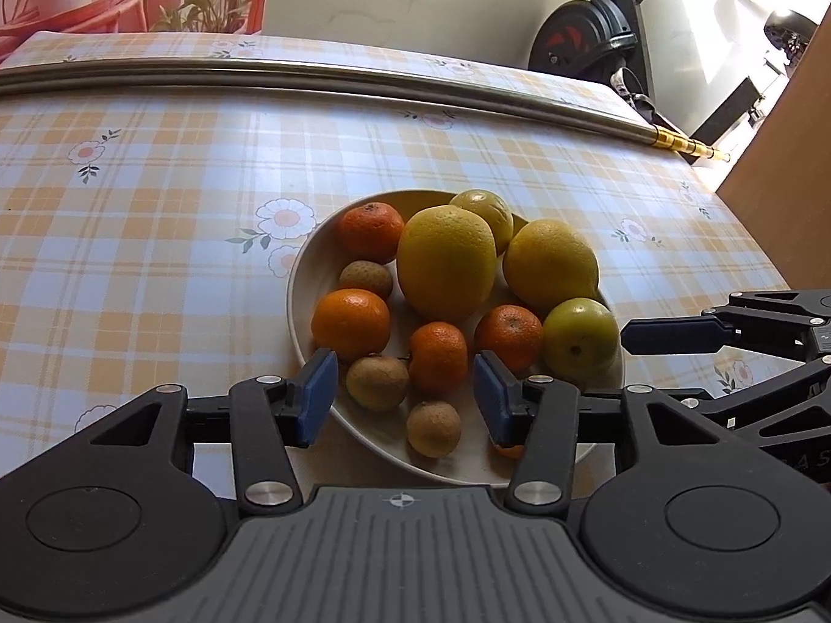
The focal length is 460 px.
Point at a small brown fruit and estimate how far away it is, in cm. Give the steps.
Pixel: (433, 426)
Edge pixels: (406, 429), (461, 429)
Span in pixels = 461 - 406 = 55 px
Actual span ≈ 2.4 cm
Distance from the camera = focal length · actual span / span in pixels = 460 · 2.4 / 55 = 20.1 cm
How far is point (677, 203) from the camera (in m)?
0.459
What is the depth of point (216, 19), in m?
0.955
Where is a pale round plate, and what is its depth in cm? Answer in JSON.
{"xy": [474, 462], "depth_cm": 19.7}
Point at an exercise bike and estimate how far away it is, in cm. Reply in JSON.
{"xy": [592, 38], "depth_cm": 118.0}
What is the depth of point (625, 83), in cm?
88.9
